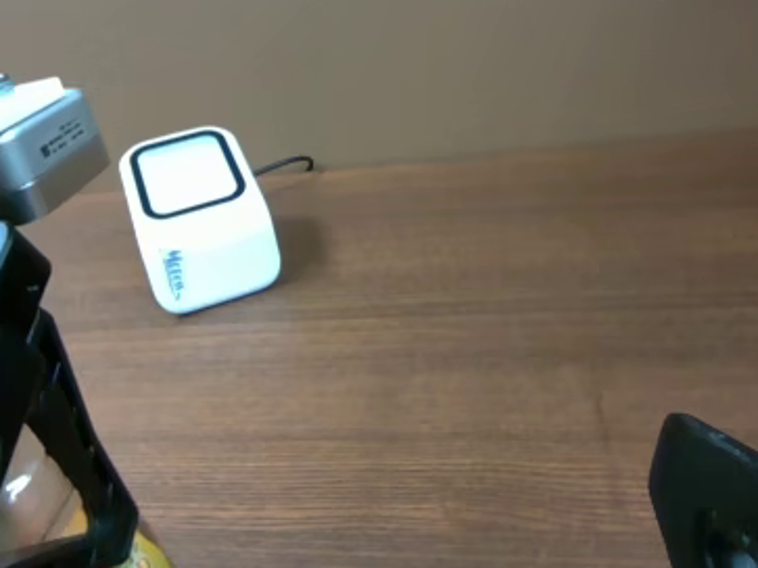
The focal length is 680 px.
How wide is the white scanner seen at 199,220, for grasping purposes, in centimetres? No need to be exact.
9 cm
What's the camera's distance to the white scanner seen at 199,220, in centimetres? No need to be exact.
45 cm
